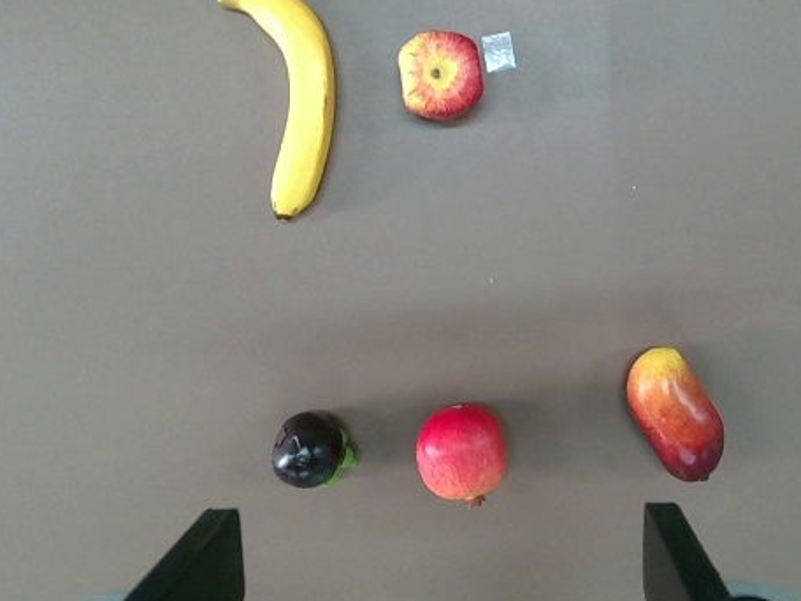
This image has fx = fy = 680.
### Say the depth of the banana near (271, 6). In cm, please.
53.0 centimetres

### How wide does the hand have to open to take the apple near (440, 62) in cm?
6.1 centimetres

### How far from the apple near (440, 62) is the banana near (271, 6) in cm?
14.4 centimetres

